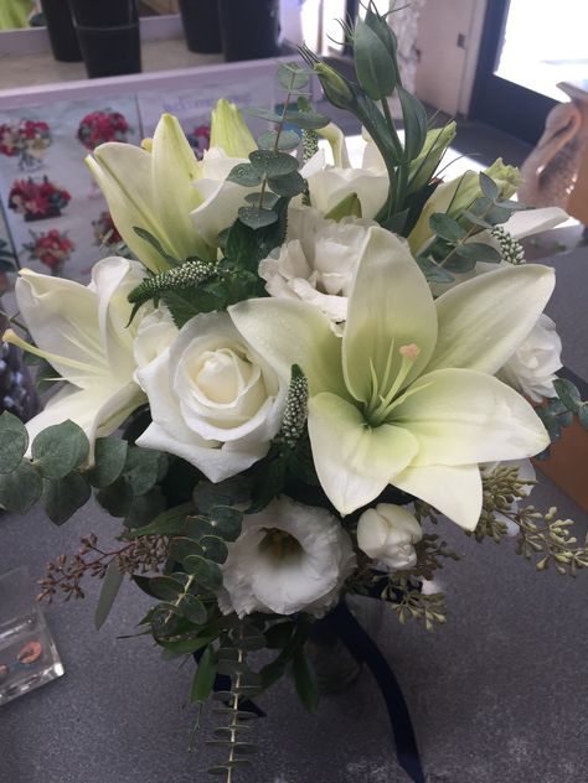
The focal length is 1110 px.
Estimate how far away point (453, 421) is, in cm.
54.7
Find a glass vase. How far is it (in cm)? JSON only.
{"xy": [335, 649], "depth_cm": 74.4}
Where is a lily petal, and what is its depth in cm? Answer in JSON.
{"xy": [386, 316], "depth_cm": 55.1}
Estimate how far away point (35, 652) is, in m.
0.769
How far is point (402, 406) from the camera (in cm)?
57.6
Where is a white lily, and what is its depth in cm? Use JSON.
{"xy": [408, 379], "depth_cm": 57.6}
